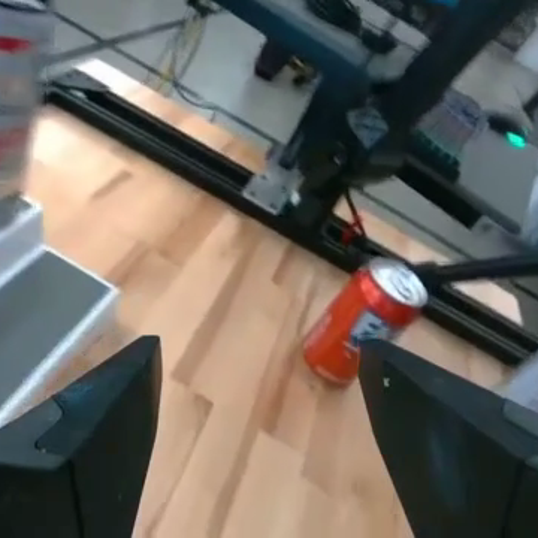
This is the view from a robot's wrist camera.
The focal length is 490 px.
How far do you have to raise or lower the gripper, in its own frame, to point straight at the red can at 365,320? Shift 12.2 cm down.
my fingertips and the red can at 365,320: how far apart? 32.2 cm in a straight line.
